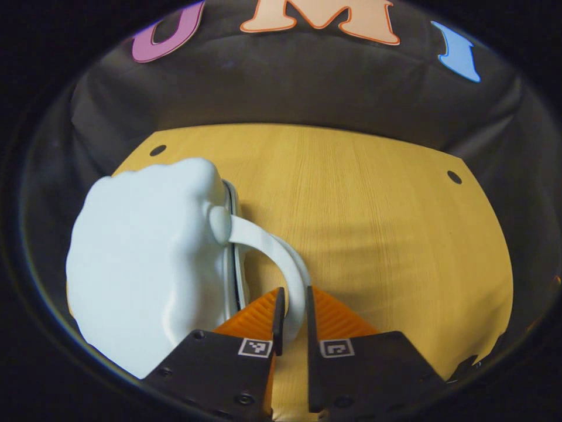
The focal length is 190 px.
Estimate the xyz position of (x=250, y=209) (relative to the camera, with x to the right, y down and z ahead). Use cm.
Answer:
(-4.7, -0.3, 29.1)

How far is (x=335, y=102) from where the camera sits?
0.381 m

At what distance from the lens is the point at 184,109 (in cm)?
42.7

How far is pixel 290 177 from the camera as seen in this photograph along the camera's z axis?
1.101 ft

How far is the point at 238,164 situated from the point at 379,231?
29.7 centimetres

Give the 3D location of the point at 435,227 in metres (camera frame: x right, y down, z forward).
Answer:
(0.285, 0.034, 0.260)

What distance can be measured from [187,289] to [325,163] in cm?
34.3

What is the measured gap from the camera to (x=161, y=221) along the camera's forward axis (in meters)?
0.141

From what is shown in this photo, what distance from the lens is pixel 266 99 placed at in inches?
15.57

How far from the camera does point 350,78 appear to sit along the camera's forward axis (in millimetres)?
306

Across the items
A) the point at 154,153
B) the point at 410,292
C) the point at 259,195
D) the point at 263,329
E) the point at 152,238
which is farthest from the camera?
the point at 154,153

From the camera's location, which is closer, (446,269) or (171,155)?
(446,269)

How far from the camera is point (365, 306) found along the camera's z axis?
0.192 metres

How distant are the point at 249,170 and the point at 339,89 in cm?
31.1

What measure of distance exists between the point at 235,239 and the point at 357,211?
208 millimetres

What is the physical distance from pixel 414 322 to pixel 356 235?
17.7 centimetres

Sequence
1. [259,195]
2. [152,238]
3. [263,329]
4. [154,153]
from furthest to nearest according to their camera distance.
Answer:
[154,153] → [259,195] → [152,238] → [263,329]

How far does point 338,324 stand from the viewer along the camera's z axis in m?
0.085

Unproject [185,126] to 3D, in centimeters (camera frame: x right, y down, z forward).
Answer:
(-31.7, -30.9, 49.4)

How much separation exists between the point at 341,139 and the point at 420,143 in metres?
0.261

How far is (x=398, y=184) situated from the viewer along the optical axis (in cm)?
32.8

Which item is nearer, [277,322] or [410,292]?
[277,322]

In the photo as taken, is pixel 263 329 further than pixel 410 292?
No
